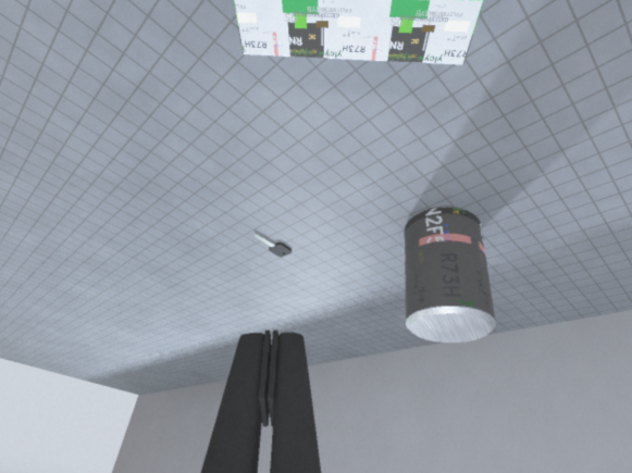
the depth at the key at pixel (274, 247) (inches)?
18.4
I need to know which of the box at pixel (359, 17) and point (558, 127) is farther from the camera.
point (558, 127)
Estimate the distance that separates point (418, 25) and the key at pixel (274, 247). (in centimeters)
30.0
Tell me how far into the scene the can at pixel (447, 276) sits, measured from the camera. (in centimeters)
33.1
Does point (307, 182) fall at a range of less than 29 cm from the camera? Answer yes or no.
no
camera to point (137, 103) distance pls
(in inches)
12.5
